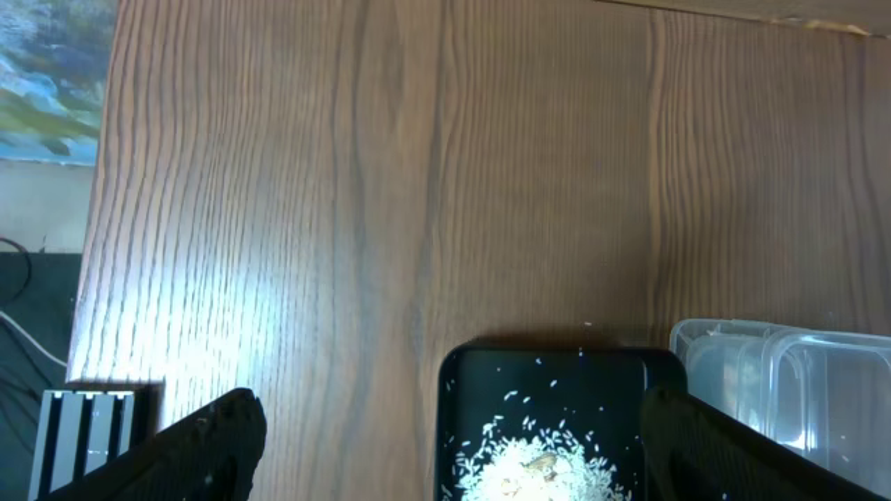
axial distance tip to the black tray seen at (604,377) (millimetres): 217
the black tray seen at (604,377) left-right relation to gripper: right
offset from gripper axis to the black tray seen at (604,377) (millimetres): right by 129, down by 184
